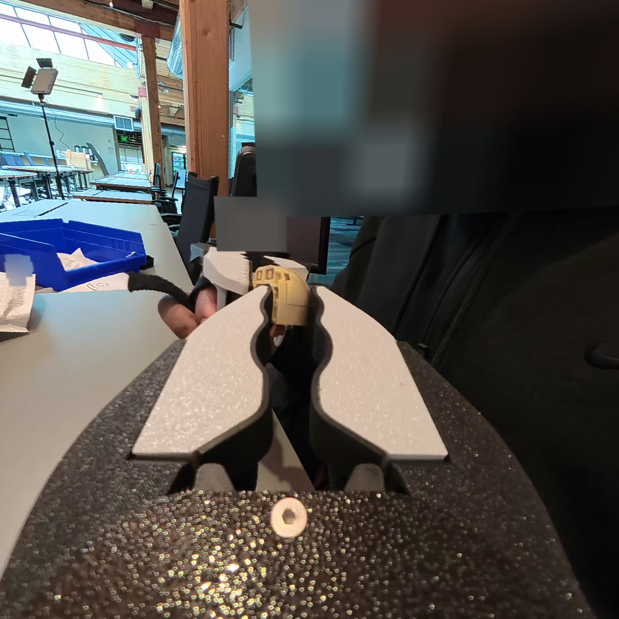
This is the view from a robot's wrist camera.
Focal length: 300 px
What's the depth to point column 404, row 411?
7.3 centimetres
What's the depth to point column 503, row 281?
20.1 centimetres
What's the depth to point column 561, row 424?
15.5 centimetres
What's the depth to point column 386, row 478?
6.3 centimetres
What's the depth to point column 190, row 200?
99.7 centimetres
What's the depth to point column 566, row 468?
15.0 centimetres
